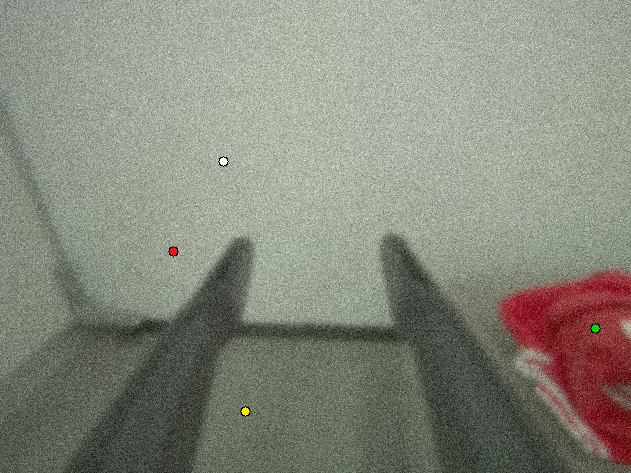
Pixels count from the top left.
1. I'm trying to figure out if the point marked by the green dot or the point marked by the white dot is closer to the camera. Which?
The point marked by the green dot.
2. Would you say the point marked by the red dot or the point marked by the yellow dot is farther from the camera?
The point marked by the red dot.
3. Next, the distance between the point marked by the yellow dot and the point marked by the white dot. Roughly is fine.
22 inches.
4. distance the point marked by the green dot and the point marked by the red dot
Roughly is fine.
32 inches.
